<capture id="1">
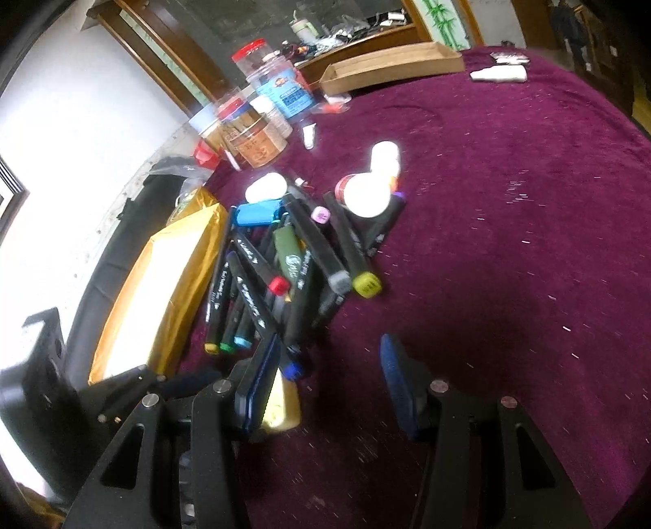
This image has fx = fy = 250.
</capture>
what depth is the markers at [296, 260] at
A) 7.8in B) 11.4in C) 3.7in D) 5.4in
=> A
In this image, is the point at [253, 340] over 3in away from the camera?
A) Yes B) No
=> A
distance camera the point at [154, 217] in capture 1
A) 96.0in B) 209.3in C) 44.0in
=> C
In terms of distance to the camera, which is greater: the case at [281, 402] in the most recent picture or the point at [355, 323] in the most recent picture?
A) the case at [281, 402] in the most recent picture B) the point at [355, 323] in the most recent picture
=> B
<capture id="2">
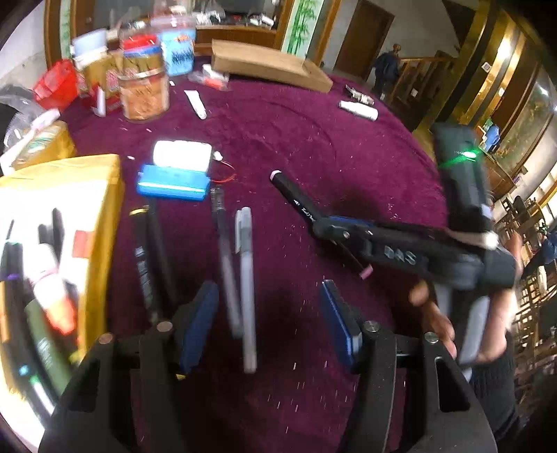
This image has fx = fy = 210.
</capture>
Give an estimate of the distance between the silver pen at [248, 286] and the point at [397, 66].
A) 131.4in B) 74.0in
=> A
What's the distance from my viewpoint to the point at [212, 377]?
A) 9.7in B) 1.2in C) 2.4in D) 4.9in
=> D
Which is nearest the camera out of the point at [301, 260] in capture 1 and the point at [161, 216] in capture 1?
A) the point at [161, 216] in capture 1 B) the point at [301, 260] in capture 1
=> B
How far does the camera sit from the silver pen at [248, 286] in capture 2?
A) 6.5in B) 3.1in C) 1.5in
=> A
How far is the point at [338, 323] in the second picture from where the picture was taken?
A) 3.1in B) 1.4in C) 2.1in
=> A
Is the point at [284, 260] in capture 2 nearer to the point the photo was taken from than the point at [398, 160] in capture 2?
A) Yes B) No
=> A
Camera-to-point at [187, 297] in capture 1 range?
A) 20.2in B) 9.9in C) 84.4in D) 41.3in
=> B
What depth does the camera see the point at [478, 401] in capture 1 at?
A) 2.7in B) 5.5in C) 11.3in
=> A
